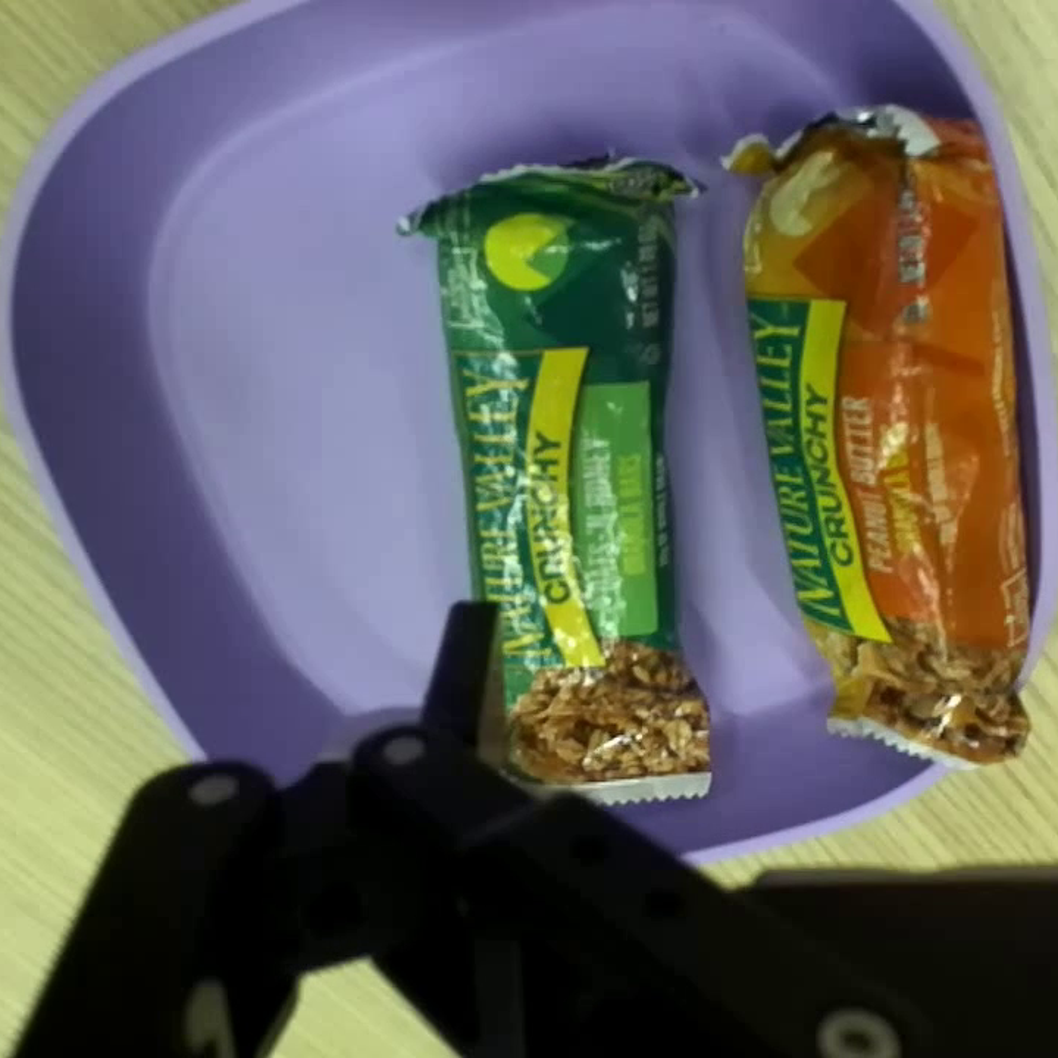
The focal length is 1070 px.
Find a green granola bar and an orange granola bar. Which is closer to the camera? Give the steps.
Green granola bar: at (573, 485), depth ≈ 20.0 cm
Orange granola bar: at (911, 410), depth ≈ 17.5 cm
Depths: 17.5 < 20.0
Answer: orange granola bar
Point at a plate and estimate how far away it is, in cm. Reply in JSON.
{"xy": [287, 368], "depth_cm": 22.1}
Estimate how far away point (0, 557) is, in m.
0.247
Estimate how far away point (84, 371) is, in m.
0.207
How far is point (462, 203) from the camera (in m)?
0.185
